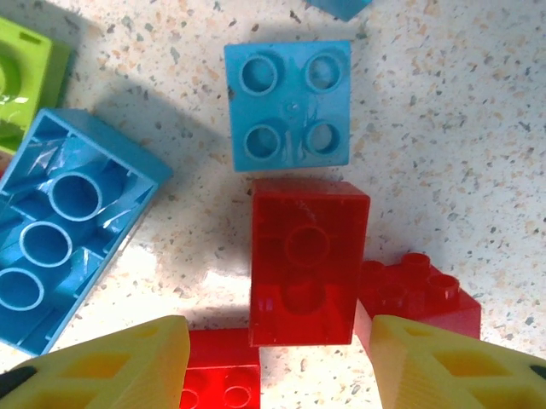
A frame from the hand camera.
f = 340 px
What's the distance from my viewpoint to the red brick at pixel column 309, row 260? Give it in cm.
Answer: 9.6 centimetres
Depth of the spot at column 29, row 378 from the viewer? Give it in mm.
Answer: 60 millimetres
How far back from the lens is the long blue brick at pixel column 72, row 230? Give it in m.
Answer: 0.090 metres
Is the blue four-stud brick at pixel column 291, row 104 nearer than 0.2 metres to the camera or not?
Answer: yes
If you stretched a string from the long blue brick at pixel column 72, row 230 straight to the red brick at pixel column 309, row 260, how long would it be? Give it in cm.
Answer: 6.6 centimetres
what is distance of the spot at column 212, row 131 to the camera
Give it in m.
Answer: 0.104 metres
